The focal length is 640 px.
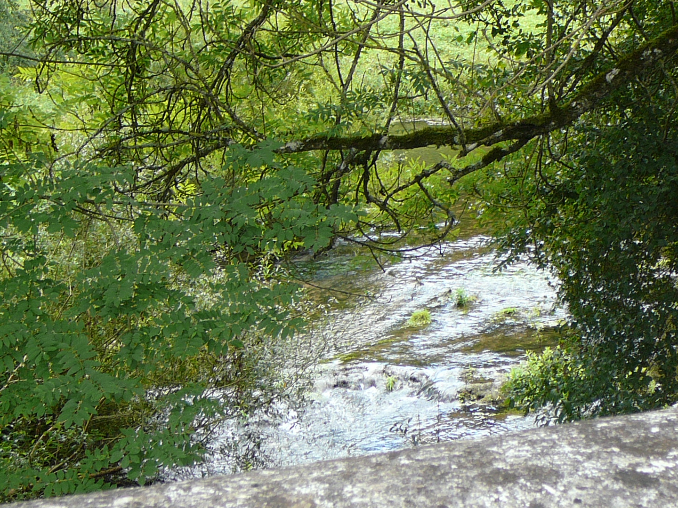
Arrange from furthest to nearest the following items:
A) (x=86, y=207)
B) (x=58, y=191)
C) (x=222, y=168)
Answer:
(x=86, y=207), (x=222, y=168), (x=58, y=191)

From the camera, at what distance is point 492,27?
177 inches

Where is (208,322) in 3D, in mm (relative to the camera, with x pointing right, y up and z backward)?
(-591, -311, -2917)

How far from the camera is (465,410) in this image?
23.3ft

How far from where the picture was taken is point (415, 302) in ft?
31.1

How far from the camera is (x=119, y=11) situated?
968 cm

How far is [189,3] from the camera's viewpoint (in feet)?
33.0

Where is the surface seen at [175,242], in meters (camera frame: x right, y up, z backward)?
(-0.73, 0.05, -2.88)

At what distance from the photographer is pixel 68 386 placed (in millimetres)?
2639

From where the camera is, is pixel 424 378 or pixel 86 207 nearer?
pixel 86 207

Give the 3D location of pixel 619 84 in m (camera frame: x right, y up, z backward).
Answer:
(1.67, 1.01, -3.83)

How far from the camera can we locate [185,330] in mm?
2955

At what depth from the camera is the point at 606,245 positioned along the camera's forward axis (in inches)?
173

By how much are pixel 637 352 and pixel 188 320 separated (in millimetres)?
2967

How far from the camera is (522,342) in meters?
8.20

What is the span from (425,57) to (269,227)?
4.71ft

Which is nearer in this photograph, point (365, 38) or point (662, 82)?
point (365, 38)

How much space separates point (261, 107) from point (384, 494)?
12.8ft

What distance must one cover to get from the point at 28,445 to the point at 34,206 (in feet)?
10.2

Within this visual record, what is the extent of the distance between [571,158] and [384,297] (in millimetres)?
5098

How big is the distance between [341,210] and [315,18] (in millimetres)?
2194

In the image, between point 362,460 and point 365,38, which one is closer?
point 362,460

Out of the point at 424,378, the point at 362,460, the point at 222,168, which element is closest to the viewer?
the point at 362,460
